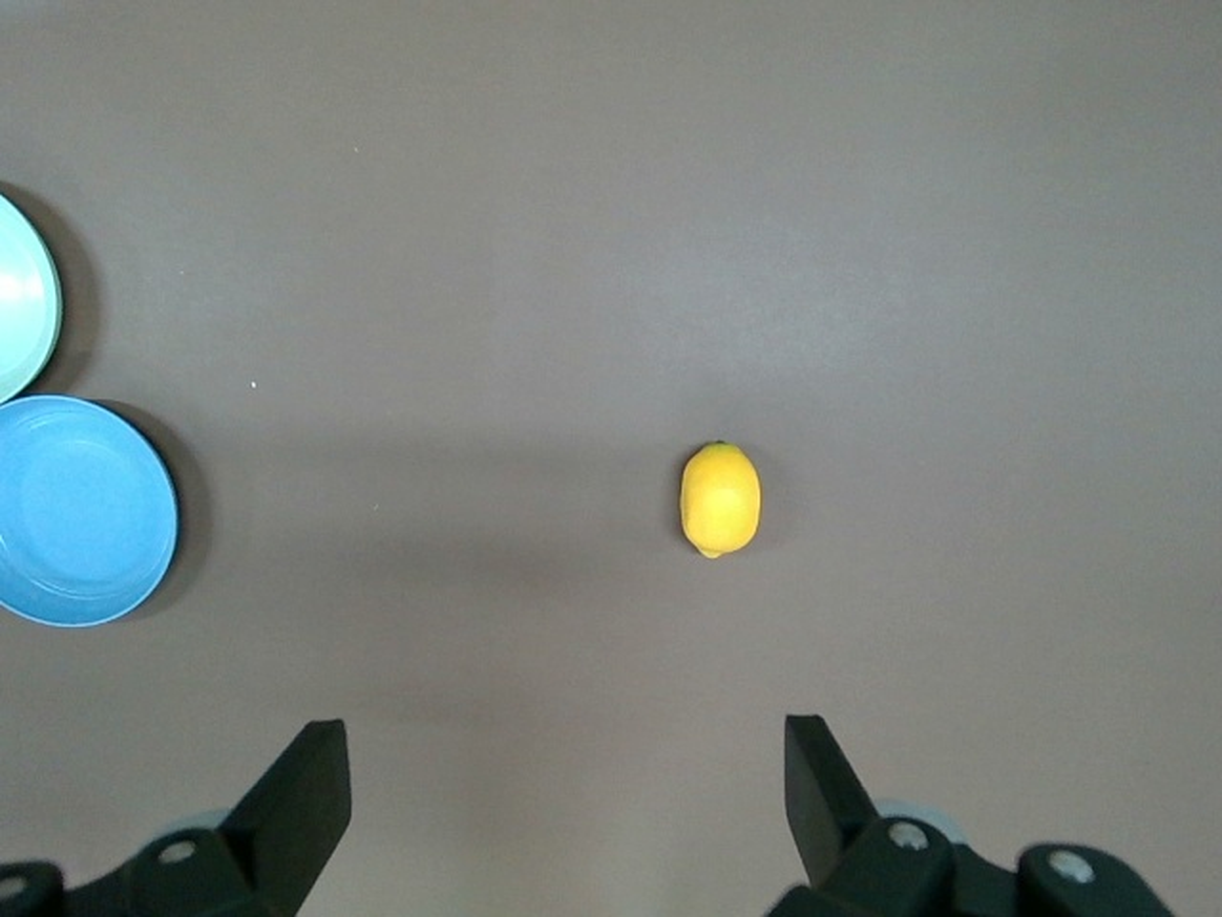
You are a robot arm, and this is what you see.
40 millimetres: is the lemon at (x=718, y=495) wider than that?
yes

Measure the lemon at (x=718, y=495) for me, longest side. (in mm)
Maybe 88 millimetres.

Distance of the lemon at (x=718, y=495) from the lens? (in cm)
Depth: 55.5 centimetres.

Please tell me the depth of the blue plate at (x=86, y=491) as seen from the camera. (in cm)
About 62.7 centimetres from the camera.

